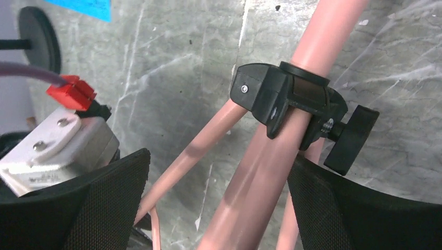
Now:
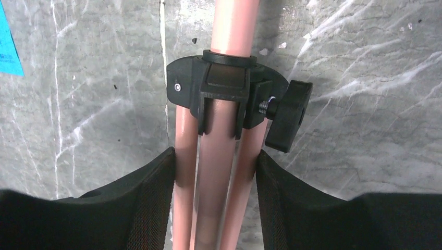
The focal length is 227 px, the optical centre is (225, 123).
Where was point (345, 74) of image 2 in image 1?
[421, 57]
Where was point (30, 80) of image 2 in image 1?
[114, 27]
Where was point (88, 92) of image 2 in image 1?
[164, 44]
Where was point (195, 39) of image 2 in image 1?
[278, 7]
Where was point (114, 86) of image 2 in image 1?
[190, 41]
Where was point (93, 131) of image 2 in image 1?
[159, 80]
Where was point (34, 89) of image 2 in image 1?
[116, 36]
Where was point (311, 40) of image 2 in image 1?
[395, 21]
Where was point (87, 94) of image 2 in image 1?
[163, 46]
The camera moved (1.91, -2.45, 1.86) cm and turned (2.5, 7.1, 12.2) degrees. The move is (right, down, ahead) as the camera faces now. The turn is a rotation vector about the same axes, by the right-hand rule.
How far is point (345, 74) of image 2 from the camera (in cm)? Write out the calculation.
In image 1: (421, 57)
Lens distortion: small
Without the rotation = (421, 57) rotated by (-2.5, -7.1, -12.2) degrees = (359, 40)
Disparity in y = 40 - 74 = -34 px
Pixels from centre = 40 - 123 = -83 px
Depth = (focal length · move down - pixels from centre · move ahead) / disparity = (227 · (-2.45) - (-83) · 1.86) / (-34) = (-556.15 - (-154.38)) / (-34) = -401.77 / (-34) = 11.8 cm
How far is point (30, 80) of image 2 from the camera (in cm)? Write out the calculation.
In image 1: (114, 27)
Lens distortion: small
Without the rotation = (114, 27) rotated by (-2.5, -7.1, -12.2) degrees = (61, 62)
Disparity in x = 61 - 30 = 31 px
Pixels from centre = 61 - 225 = -164 px
Depth = (focal length · move right - pixels from centre · move ahead) / disparity = (227 · 1.91 - (-164) · 1.86) / 31 = (433.57 - (-305.04)) / 31 = 738.61 / 31 = 23.8 cm
